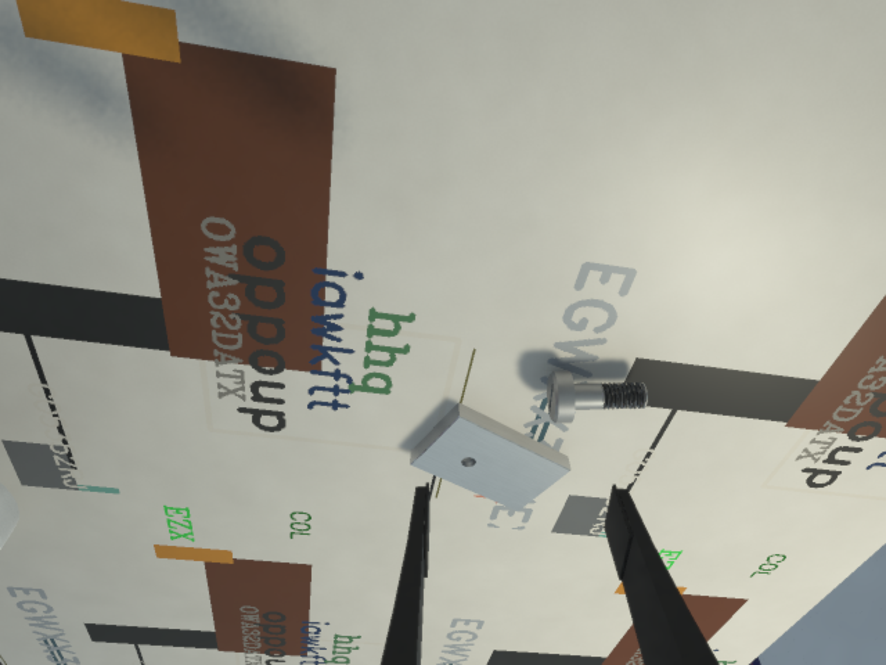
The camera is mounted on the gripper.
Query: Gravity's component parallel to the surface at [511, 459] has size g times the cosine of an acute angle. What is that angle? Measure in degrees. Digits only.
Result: 90
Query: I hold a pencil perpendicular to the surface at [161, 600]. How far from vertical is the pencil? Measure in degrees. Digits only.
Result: 0
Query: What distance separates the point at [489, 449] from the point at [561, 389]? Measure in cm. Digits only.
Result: 5.5
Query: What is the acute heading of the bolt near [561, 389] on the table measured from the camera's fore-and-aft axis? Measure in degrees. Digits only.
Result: 90
